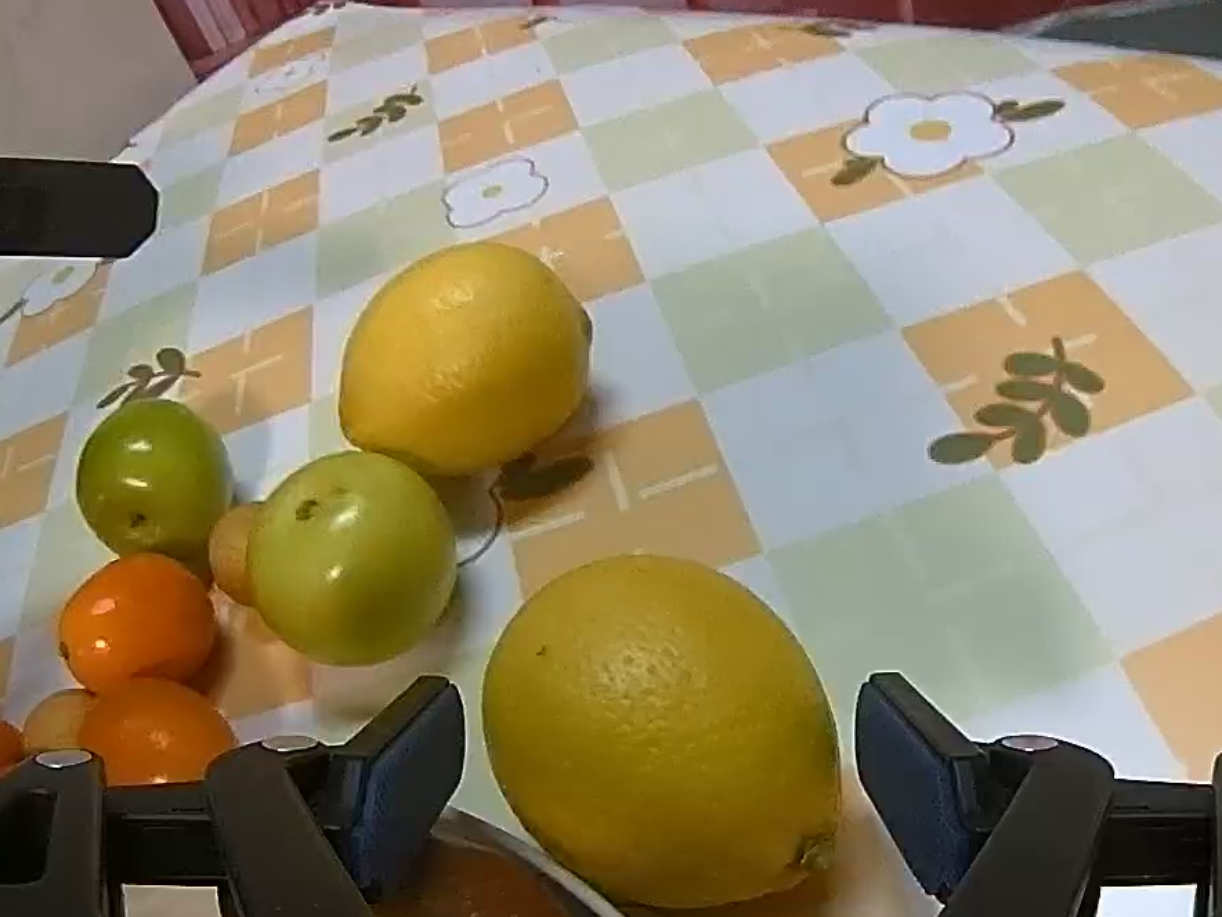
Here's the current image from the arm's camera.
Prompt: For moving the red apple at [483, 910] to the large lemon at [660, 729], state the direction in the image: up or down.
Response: Up

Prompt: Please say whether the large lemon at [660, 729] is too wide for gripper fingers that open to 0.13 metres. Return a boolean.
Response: False

